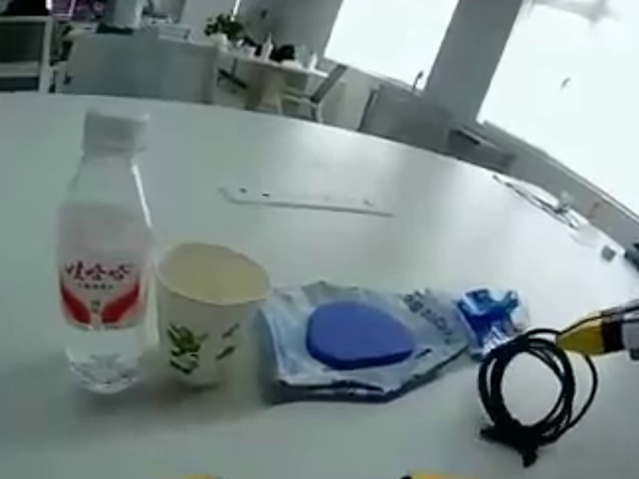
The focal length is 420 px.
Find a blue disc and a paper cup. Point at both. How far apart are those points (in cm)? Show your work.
Blue disc: pixel (351, 335), depth ~ 35.9 cm
Paper cup: pixel (210, 286), depth ~ 27.3 cm
Gap in the image plane ~ 10.9 cm
Depth gap = 35.9 - 27.3 = 8.6 cm
Distance = sqrt(gap in the image plane**2 + depth gap**2) = sqrt(10.9**2 + 8.6**2) = 13.9 cm
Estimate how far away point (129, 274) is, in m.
0.202
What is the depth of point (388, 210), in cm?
70.8
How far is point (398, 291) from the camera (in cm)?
47.9
